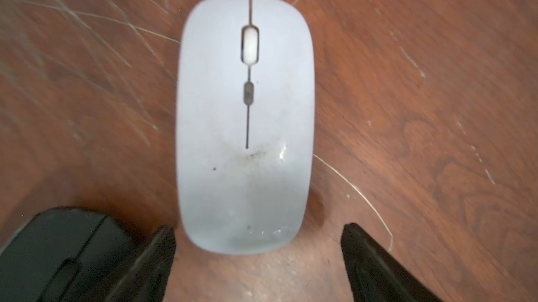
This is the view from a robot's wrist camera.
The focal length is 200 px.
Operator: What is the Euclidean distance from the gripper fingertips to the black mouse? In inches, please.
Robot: 3 inches.
